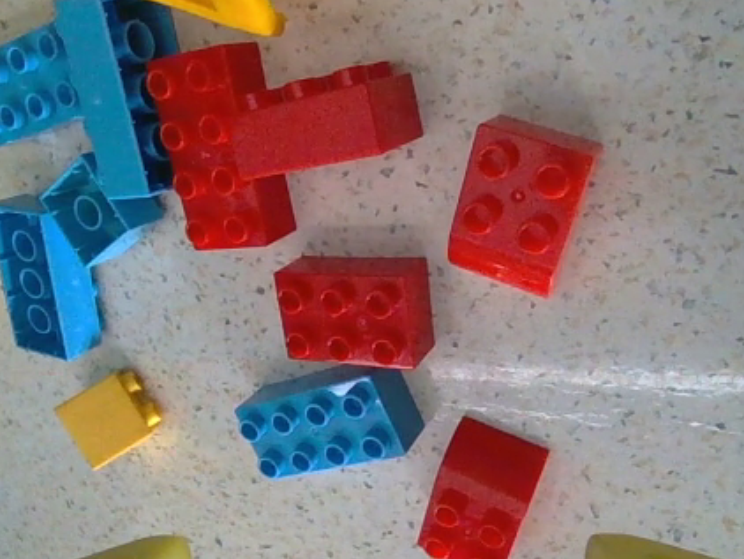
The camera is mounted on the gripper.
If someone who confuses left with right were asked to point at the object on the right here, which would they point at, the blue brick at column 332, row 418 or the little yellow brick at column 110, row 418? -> the little yellow brick
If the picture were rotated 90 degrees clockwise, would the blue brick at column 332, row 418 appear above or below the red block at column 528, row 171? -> above
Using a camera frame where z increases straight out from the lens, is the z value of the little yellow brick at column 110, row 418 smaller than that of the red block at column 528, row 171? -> no
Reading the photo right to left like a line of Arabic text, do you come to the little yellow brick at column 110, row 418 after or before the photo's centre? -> after
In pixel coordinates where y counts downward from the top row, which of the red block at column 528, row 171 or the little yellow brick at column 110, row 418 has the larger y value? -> the little yellow brick
